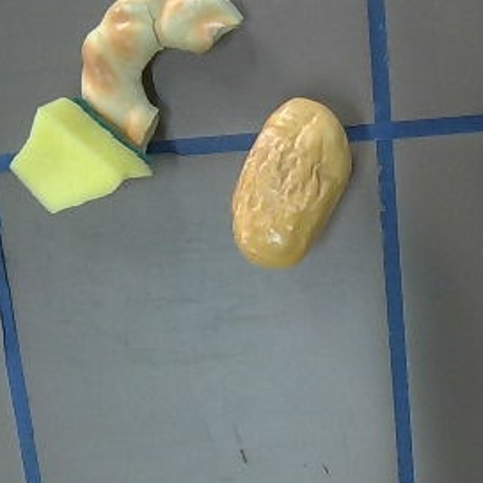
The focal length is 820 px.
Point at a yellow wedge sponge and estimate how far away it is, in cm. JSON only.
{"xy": [79, 155], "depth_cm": 43.7}
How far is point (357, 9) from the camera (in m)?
0.463
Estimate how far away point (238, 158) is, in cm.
48.1
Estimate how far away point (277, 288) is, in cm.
49.3
